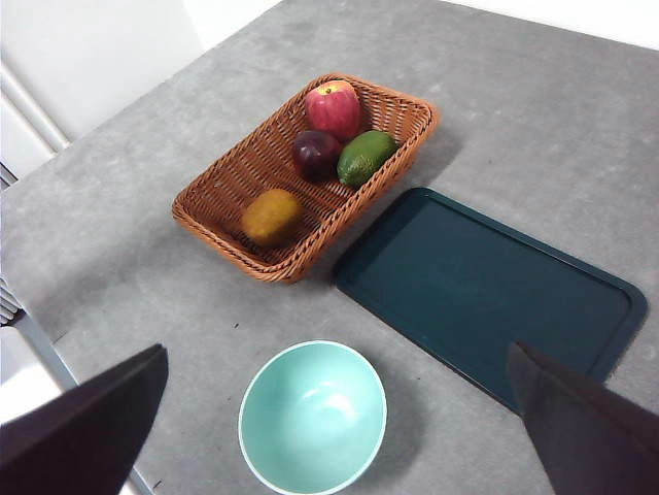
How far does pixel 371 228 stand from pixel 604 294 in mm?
239

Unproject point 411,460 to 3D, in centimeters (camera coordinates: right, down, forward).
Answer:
(6.1, 17.8, 38.6)

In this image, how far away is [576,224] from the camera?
484mm

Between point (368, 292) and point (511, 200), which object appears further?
point (511, 200)

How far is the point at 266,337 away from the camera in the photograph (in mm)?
480

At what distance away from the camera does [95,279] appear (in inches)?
22.62

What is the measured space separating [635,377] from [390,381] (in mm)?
203

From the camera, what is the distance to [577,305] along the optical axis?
1.404 feet

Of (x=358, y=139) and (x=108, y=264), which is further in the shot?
(x=108, y=264)

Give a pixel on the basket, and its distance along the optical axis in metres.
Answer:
(221,200), 0.574 metres

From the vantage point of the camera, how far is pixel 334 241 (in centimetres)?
53.4

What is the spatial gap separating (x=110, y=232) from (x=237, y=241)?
0.644 ft

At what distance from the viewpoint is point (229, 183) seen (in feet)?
1.882

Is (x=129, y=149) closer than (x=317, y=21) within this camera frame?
Yes

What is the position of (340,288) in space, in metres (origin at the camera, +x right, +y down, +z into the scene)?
(0.003, 0.045, 0.493)

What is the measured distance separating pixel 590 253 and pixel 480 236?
0.105 meters

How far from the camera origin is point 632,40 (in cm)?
63.2

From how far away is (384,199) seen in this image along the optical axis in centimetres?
55.7

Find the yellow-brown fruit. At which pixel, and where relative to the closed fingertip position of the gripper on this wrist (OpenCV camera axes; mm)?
(272, 216), offset (-72, -62, 381)
